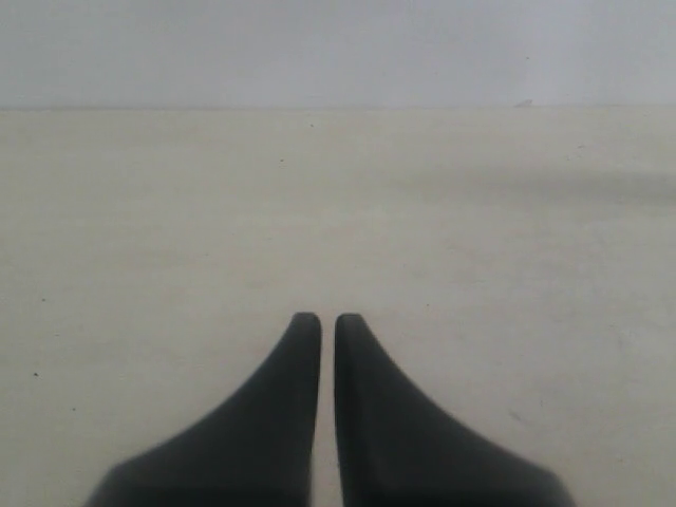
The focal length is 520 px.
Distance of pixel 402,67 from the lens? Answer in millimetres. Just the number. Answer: 659
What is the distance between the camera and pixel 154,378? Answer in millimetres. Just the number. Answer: 314
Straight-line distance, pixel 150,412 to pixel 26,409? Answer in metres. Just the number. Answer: 0.069
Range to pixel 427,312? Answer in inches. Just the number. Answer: 14.4
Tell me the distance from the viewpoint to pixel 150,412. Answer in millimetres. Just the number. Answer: 295
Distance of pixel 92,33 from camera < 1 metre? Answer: yes
